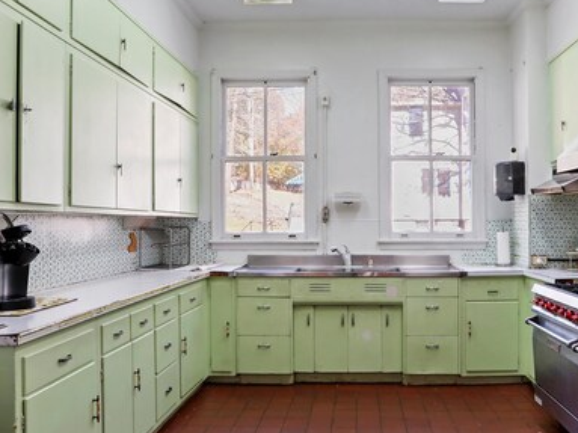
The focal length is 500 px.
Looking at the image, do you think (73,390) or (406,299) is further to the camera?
(406,299)

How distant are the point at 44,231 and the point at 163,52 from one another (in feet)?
5.45

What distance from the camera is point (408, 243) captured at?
4493 millimetres

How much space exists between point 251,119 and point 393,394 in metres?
2.79

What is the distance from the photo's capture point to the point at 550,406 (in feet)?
9.29

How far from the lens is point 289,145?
476 cm

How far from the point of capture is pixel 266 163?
4.79 meters

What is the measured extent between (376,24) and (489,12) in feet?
3.31

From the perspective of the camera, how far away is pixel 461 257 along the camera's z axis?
4.42m

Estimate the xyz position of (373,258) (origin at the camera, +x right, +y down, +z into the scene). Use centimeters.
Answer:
(78, 39, 450)

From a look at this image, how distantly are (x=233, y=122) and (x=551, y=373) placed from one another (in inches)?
136

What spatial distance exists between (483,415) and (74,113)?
3.09 metres

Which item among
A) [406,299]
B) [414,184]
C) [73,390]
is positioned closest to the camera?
[73,390]

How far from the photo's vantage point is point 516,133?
4294 millimetres

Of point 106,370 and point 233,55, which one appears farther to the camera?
point 233,55

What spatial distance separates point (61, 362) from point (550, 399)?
2638 millimetres

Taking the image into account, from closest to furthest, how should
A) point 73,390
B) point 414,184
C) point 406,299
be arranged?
point 73,390
point 406,299
point 414,184

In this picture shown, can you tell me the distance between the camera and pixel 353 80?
4615 mm

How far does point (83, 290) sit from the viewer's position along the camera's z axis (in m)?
3.00

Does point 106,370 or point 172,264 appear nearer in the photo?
point 106,370

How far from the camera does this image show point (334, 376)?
400cm

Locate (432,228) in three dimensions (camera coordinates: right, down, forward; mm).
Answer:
(1345, 113, 4534)

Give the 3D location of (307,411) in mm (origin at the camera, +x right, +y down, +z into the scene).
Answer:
(134, 1355, 3445)
